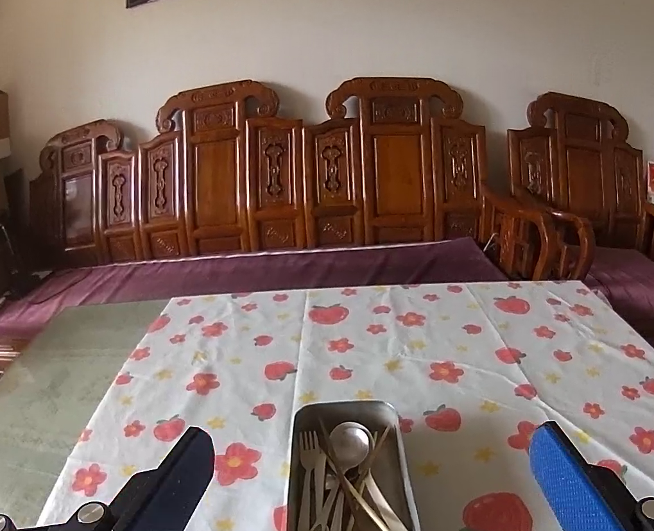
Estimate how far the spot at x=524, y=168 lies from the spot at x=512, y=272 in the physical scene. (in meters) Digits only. 0.54
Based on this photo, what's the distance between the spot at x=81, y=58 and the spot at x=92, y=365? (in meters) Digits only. 1.56
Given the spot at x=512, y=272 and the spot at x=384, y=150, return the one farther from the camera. spot at x=384, y=150
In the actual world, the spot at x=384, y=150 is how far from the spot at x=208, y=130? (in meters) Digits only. 0.69
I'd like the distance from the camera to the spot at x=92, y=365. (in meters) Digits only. 0.66
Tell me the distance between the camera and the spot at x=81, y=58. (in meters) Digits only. 1.40
